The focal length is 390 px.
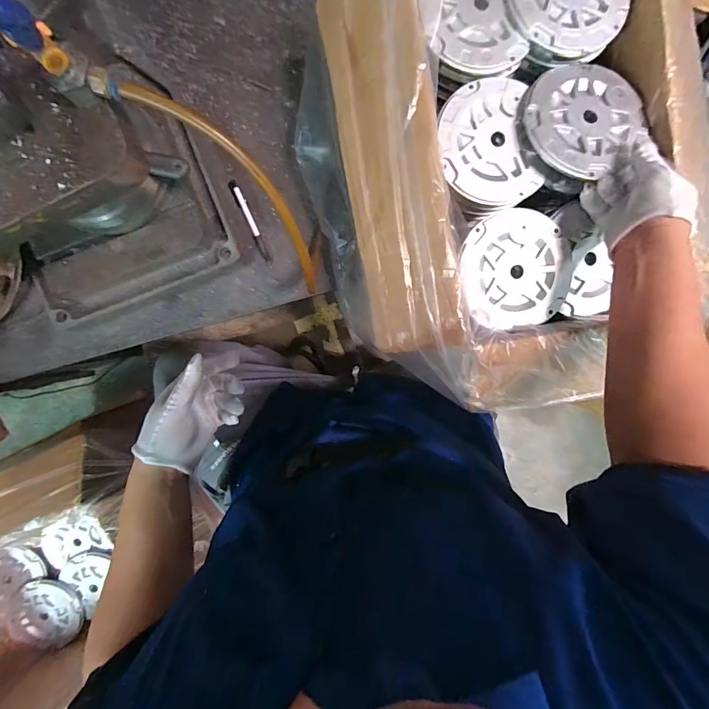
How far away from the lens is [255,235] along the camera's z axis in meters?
0.614

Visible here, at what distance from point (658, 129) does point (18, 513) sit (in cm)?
95.7

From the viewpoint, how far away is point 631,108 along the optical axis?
0.420 m

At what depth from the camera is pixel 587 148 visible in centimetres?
41.2

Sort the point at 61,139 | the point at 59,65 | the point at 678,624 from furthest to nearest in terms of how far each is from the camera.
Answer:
the point at 61,139
the point at 59,65
the point at 678,624

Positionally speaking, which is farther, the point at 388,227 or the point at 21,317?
the point at 21,317

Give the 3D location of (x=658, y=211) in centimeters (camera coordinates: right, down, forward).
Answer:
(27.4, -12.9, 34.4)

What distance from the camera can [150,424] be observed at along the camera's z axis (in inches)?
16.03

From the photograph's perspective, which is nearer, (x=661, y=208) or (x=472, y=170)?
(x=661, y=208)

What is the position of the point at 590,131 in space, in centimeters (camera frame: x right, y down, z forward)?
(25.5, -24.1, 41.3)

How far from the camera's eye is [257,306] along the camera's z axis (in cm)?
62.0

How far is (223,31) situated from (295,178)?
24.7 cm

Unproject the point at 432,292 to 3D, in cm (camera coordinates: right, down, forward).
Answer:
(8.8, -6.9, 43.3)

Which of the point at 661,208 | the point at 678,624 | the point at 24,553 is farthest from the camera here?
the point at 24,553

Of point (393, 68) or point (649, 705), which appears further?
point (393, 68)

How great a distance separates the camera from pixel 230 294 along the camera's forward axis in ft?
2.016

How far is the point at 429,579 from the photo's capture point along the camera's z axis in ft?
0.743

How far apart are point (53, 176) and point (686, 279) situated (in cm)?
54.3

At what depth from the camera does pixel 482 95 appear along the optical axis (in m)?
0.426

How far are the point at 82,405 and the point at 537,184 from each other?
1.518 meters

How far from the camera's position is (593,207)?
0.430 m

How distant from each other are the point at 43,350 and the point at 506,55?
77.5 cm

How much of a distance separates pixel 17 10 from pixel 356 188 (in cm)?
32.3
